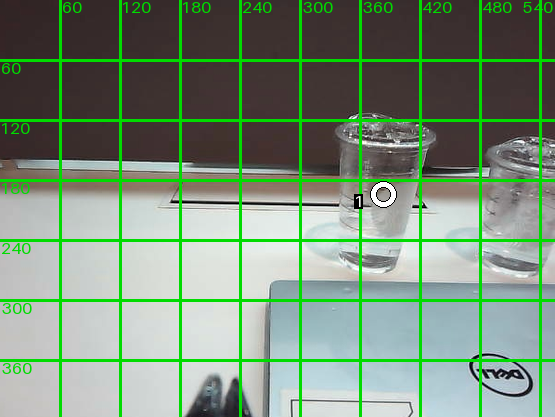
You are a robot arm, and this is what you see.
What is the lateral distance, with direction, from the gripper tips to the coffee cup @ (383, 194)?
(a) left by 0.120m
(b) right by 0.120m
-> b
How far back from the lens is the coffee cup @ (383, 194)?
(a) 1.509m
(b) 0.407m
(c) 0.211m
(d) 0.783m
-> b
